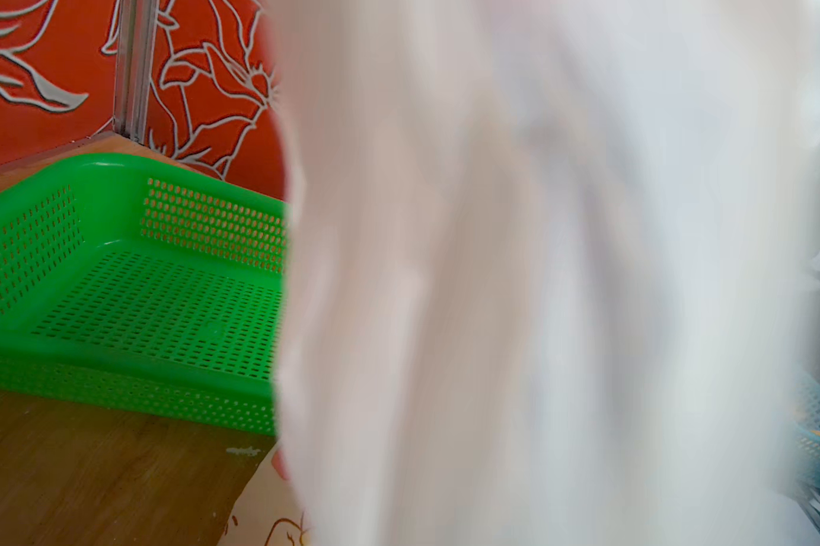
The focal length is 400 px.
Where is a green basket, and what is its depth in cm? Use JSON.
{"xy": [102, 286], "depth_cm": 41.4}
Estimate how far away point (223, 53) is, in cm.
64.7
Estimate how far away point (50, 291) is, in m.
0.383
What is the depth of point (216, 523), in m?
0.302
